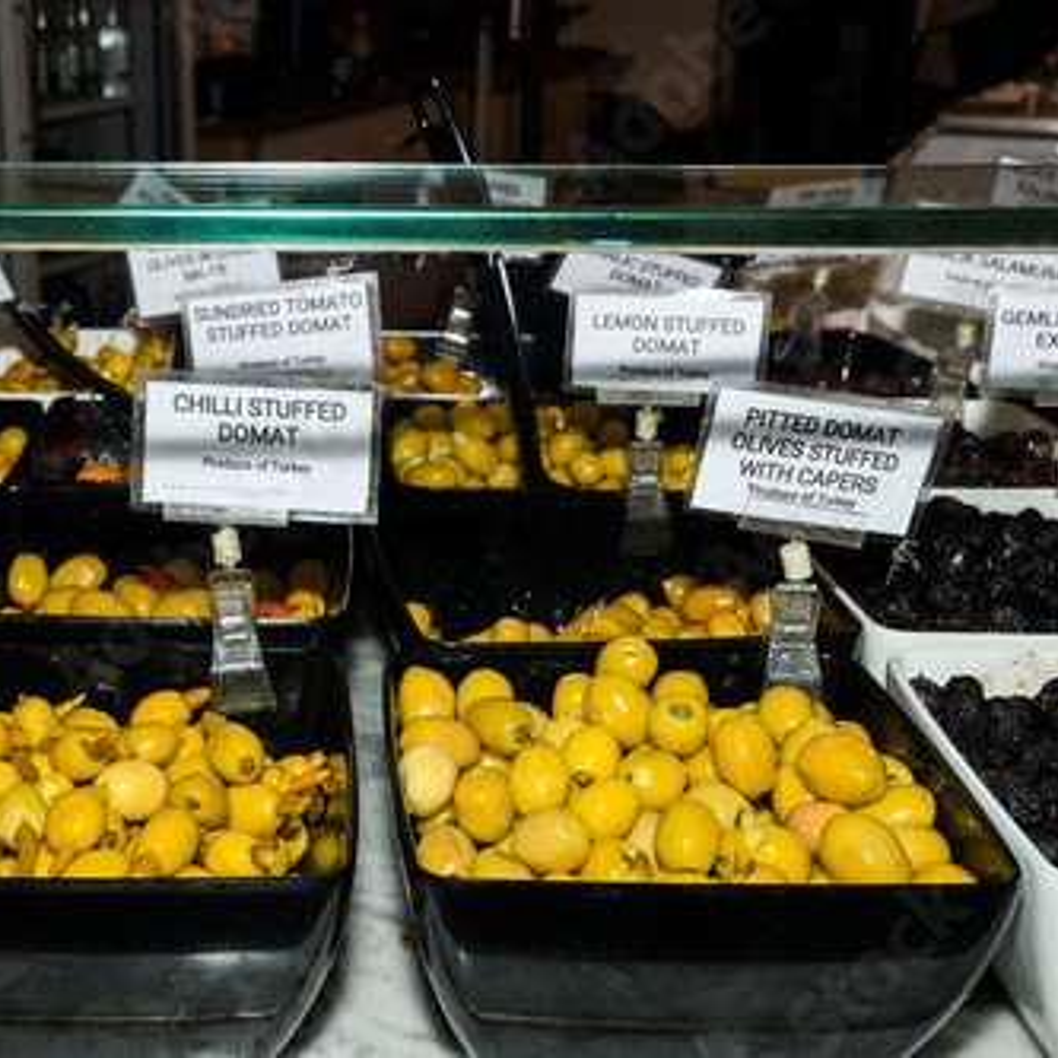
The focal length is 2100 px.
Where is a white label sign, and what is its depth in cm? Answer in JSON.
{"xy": [814, 462], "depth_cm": 88.1}
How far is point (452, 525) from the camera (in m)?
1.03
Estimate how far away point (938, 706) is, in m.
0.87
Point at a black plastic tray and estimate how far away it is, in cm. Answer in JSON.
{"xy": [551, 560], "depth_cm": 104.1}
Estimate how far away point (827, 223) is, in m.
0.80
